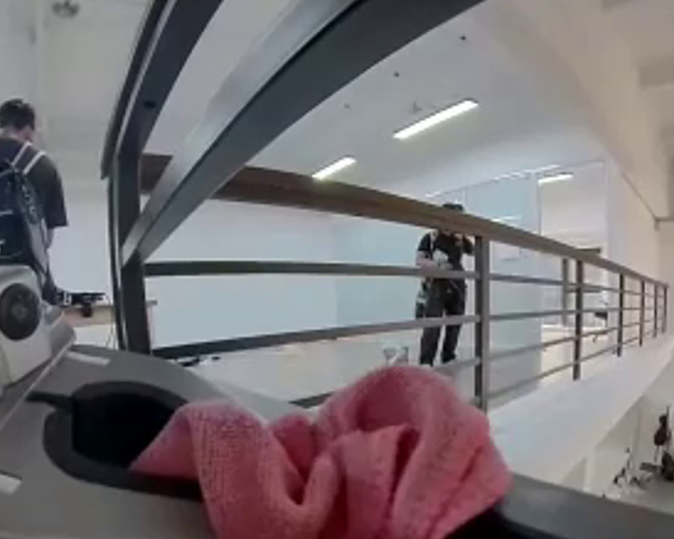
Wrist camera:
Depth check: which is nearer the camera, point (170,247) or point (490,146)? Point (490,146)
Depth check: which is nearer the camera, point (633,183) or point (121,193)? Point (121,193)
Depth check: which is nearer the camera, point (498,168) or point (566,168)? Point (566,168)
